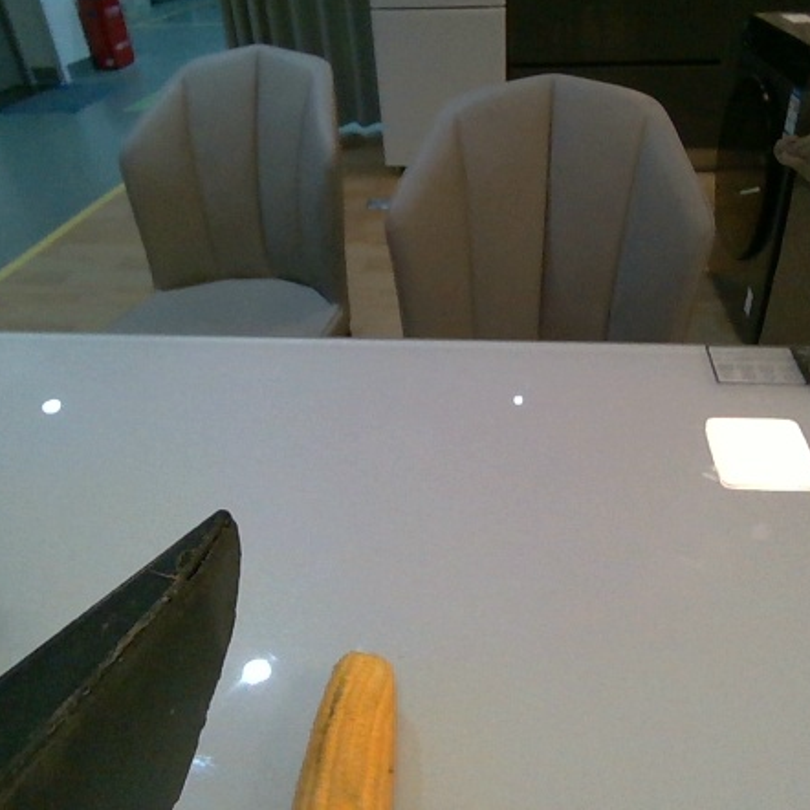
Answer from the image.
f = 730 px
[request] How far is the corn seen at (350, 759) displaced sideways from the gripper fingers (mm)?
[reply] left 71 mm
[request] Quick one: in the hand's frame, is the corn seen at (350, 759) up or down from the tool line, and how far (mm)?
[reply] down 267 mm
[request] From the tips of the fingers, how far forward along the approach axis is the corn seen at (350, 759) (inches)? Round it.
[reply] 5 in
